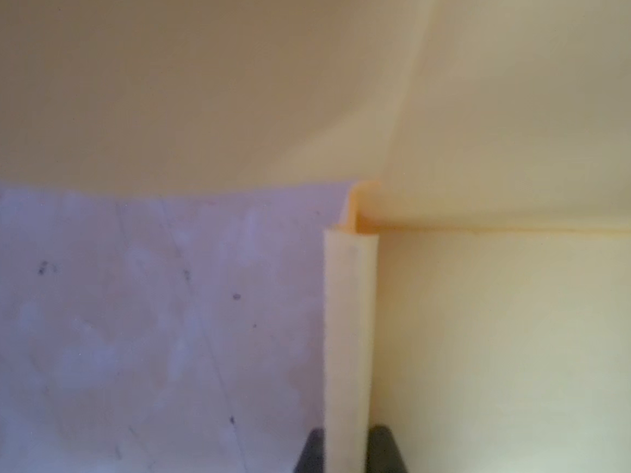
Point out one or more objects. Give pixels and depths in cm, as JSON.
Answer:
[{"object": "paper box", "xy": [582, 359], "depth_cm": 8.7}]

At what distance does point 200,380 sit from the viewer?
0.11m

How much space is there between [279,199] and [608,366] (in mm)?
96

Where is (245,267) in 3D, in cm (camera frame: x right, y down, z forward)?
(-2.0, 0.9, 11.1)

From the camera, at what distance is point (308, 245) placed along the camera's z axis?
4.26 inches

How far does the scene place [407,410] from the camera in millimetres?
98

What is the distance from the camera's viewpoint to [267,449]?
111 mm

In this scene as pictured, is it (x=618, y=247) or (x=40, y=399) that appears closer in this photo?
(x=618, y=247)

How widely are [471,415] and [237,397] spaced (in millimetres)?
67

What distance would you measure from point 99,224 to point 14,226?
26 mm

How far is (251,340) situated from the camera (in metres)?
0.11

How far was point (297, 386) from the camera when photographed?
110mm

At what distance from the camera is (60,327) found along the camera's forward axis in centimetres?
11.8

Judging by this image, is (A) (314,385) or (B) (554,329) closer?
(B) (554,329)

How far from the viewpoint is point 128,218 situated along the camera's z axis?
4.50 inches

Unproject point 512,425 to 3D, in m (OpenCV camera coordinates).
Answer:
(0.053, 0.047, 0.092)
